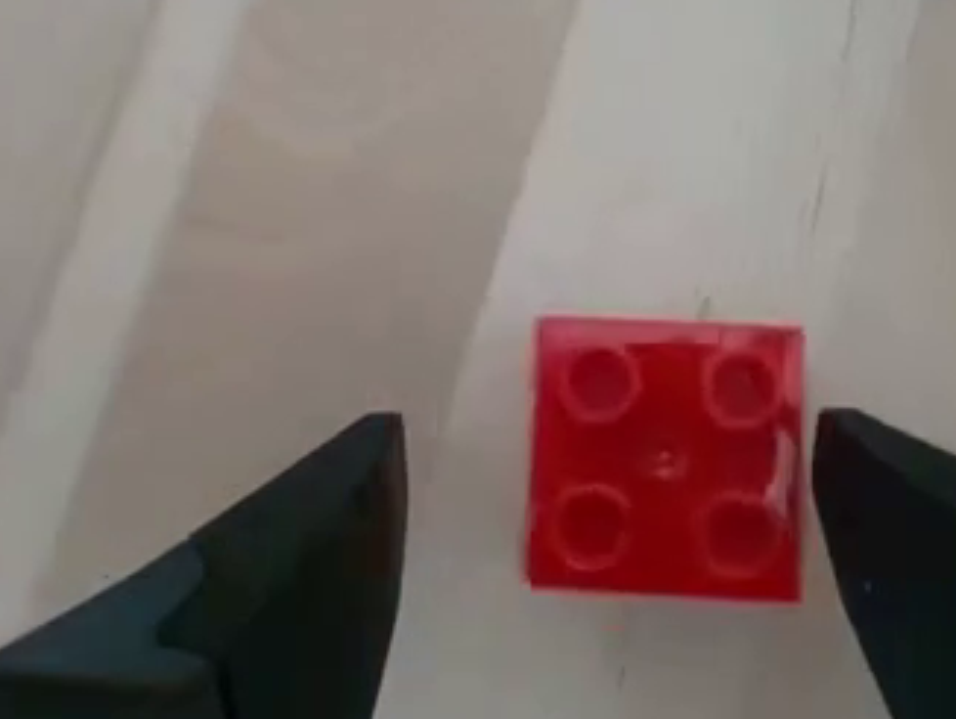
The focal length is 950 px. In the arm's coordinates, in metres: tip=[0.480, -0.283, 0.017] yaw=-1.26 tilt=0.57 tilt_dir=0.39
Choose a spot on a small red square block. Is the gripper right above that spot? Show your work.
Small red square block: at (664, 512)
Spot straight below the gripper: (629, 463)
Gap right in the picture ~ 0.004 m
Gap up in the picture ~ -0.006 m
Picture right, in the arm's axes = (cos(yaw), sin(yaw)) = (cos(-1.26), sin(-1.26)) = (0.306, -0.952)
Picture up, in the arm's axes = (-sin(yaw), cos(yaw)) = (0.952, 0.306)
Move = gap right * picture right + gap up * picture up = 0.004 * (0.306, -0.952) + (-0.006) * (0.952, 0.306) = (-0.004, -0.006) m
Target = tip + move = (0.480, -0.283) + (-0.004, -0.006) = (0.476, -0.289) m
Length of the move = sqrt((-0.004)**2 + (-0.006)**2) = 0.007 m
Lined up (within 0.02 m)? 0.007 < 0.02, so yes
